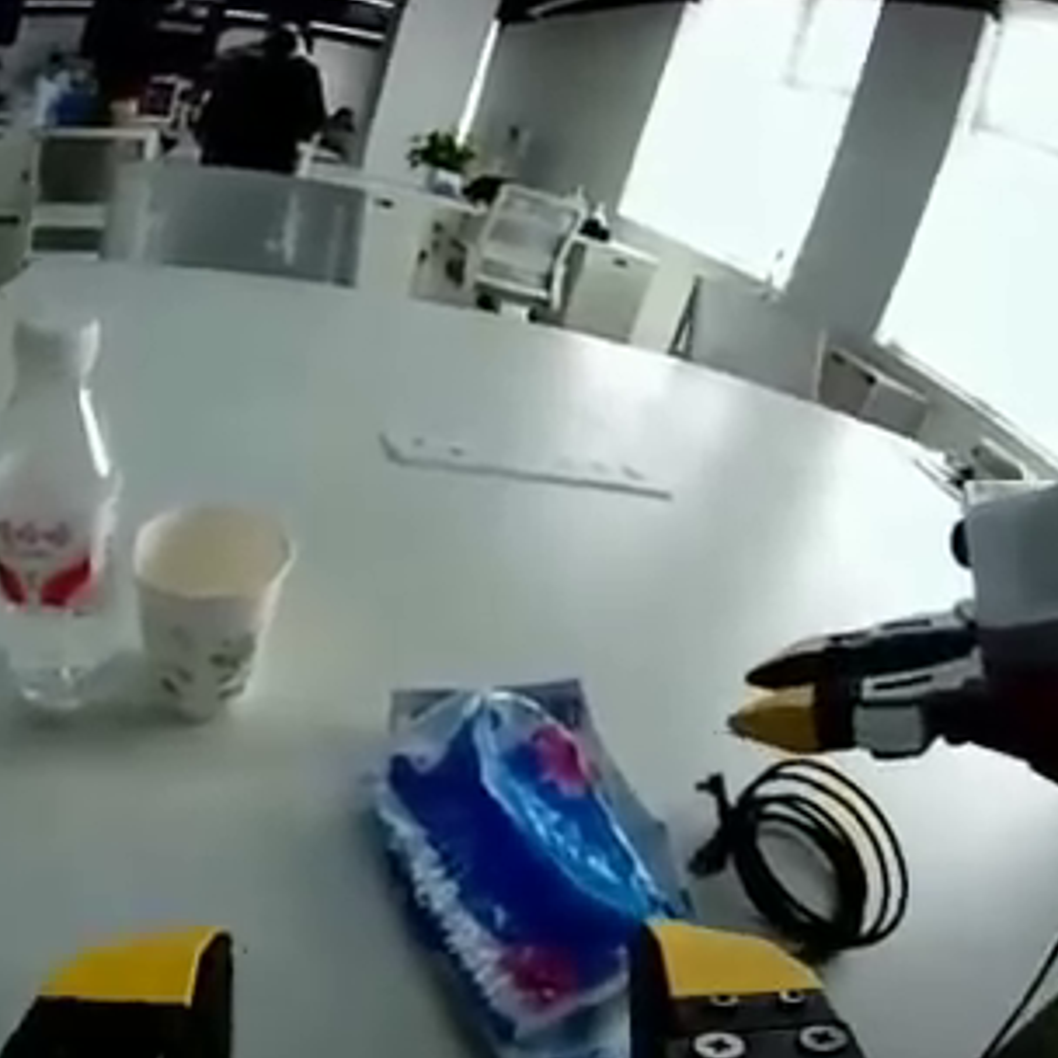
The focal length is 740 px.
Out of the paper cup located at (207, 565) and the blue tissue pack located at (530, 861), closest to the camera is the blue tissue pack.
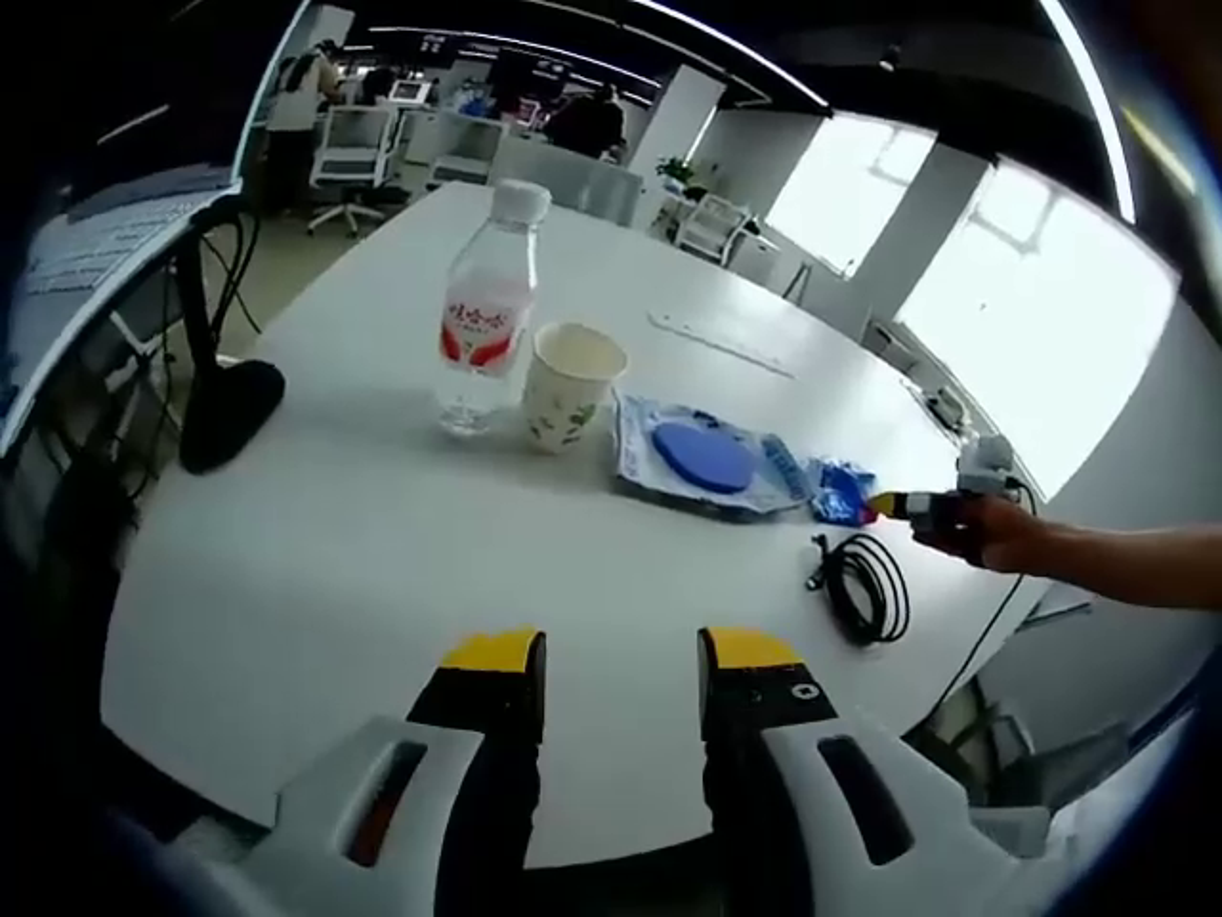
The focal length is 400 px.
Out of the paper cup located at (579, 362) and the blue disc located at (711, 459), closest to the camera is the paper cup.
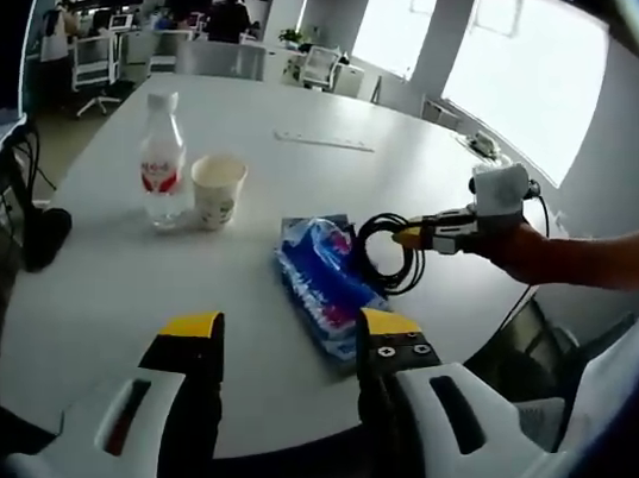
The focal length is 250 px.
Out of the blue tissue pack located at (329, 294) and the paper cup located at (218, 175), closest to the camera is the blue tissue pack.
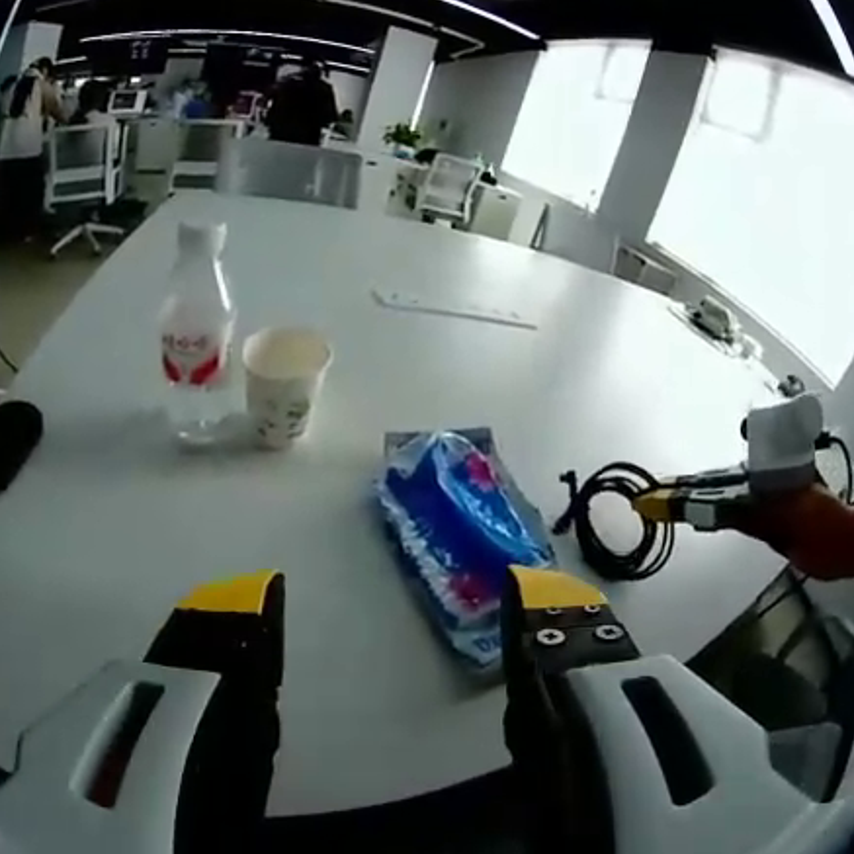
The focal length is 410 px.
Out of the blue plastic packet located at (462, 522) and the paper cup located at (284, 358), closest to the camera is the blue plastic packet.
